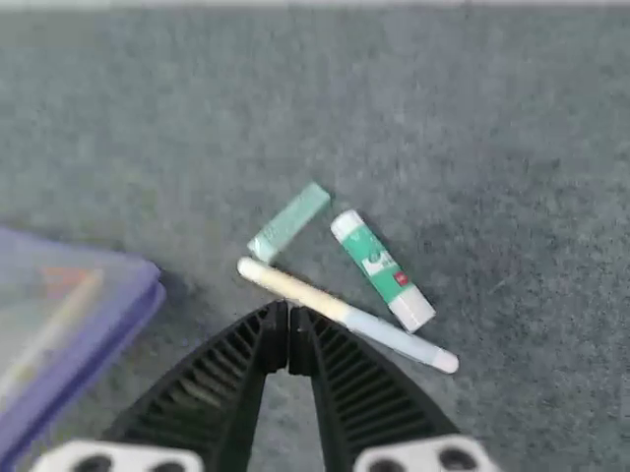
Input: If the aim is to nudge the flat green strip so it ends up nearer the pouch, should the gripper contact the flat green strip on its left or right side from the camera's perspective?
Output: Right.
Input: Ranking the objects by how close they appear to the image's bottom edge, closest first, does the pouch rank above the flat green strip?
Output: Yes.
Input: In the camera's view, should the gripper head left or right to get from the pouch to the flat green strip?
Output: Right.
